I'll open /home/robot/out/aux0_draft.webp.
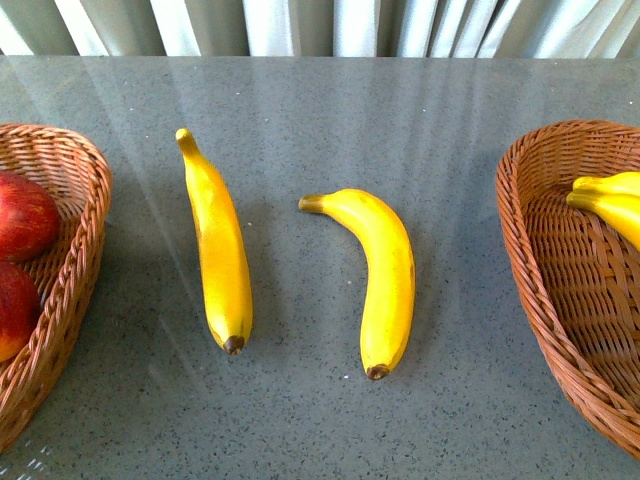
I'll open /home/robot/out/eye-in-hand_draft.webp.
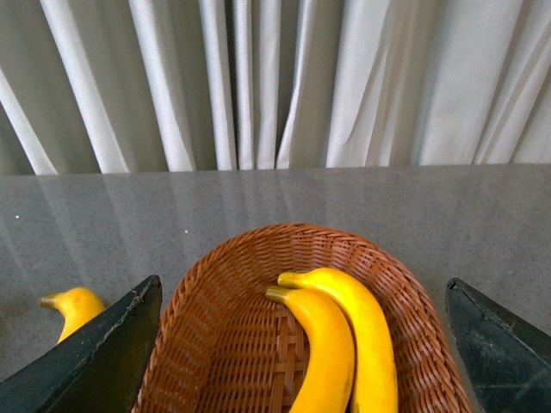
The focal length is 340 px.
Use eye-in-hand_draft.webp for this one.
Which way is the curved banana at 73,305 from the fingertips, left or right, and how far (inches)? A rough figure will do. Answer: 9 inches to the left.
